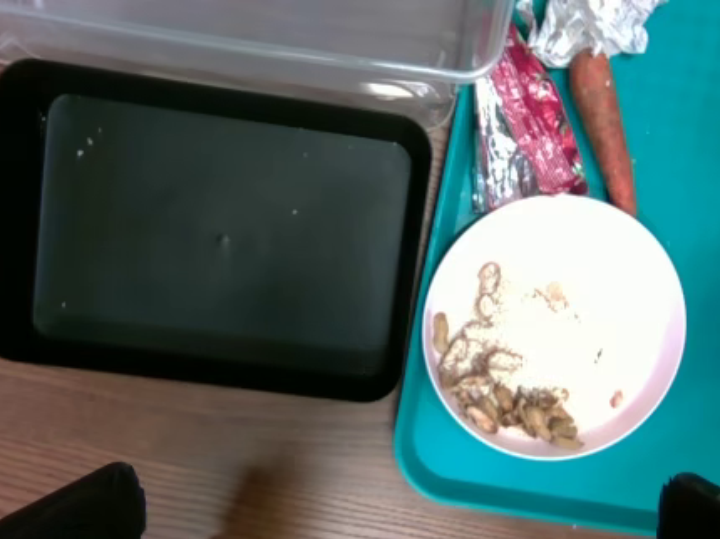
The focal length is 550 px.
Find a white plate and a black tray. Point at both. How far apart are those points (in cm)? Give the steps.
White plate: pixel (563, 240), depth ≈ 38.3 cm
Black tray: pixel (206, 210), depth ≈ 37.5 cm
Offset in the image plane ≈ 24.9 cm
Depth offset = 38.3 − 37.5 = 0.8 cm
Distance = √(offset in the image plane² + depth offset²) = √(24.9² + 0.8²) = 24.9 cm
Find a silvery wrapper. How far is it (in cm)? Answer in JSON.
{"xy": [596, 25], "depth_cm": 34.9}
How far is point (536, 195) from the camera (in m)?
0.370
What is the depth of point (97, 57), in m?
0.339
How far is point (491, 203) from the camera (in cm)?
37.7
